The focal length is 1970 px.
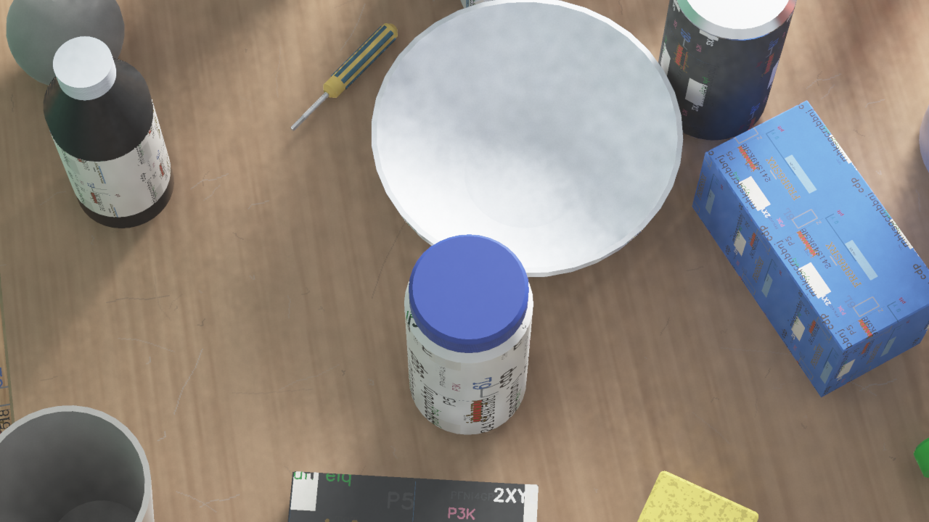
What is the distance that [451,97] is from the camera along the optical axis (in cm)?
113.4

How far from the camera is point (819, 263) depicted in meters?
1.03

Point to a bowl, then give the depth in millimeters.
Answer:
[528,133], 1138 millimeters

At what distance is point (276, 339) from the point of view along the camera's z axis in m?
1.09

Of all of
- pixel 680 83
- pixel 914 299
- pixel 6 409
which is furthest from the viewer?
pixel 6 409

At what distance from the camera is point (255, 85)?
1.16m

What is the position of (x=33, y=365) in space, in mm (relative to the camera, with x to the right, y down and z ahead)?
(-236, 57, 1083)

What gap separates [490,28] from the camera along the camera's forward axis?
3.692ft

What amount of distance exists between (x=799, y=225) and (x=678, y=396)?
0.379 ft

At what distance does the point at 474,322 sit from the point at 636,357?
16.3 centimetres

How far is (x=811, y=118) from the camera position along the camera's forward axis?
1.07 metres

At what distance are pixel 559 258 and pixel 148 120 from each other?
0.775 feet

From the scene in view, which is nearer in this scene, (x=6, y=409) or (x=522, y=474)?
(x=522, y=474)

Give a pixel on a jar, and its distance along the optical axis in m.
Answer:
(468, 333), 0.949 m

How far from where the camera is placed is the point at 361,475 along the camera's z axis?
102.1 centimetres

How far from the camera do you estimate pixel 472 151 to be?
1133 mm

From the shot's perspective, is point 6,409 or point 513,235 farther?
point 6,409

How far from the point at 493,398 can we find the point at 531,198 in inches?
5.92

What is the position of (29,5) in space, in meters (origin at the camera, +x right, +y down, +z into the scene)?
(-0.243, -0.143, 1.103)
